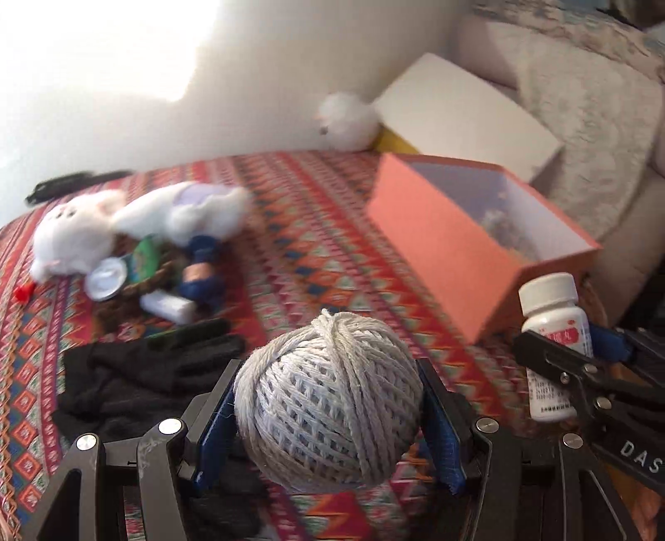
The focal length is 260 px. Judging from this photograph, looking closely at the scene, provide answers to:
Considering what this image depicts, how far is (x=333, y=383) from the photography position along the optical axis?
0.252 ft

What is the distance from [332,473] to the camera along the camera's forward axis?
0.239 ft

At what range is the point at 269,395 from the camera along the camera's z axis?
0.08 meters

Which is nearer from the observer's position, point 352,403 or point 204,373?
point 352,403

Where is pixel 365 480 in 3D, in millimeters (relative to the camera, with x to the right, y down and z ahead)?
(12, 75, 73)

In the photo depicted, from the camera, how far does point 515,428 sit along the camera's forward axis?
0.677 ft

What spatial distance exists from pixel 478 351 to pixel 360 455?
271 millimetres

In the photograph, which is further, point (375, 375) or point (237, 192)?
point (237, 192)

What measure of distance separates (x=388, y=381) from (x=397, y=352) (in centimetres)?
1.4

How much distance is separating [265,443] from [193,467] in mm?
29

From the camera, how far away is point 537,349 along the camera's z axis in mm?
134

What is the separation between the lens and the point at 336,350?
0.275 feet

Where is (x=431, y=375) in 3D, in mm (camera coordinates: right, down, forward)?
(41, 41, 96)

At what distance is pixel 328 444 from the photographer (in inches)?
2.85

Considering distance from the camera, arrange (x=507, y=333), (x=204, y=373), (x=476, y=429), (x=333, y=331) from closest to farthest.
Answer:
(x=476, y=429), (x=333, y=331), (x=204, y=373), (x=507, y=333)

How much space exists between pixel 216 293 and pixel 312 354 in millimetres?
230

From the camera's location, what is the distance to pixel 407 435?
0.266 ft
